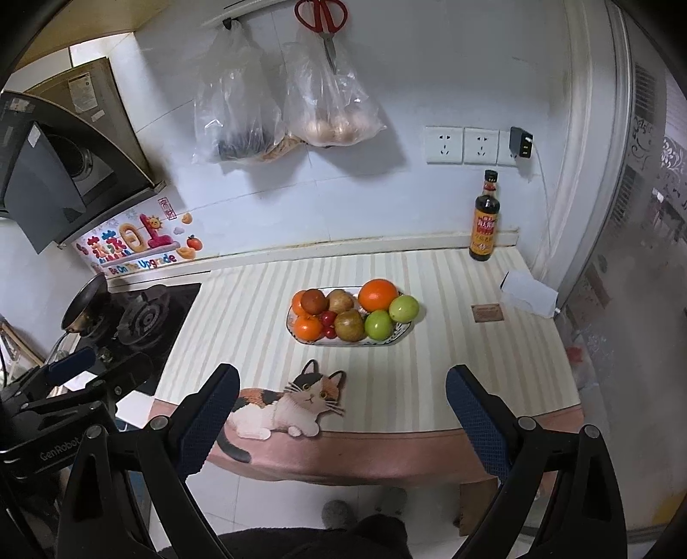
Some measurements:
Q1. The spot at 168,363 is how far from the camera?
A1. 58.6cm

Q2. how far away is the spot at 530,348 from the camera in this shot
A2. 45.2cm

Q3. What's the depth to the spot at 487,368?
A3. 45.1cm

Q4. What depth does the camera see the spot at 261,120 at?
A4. 40.8cm

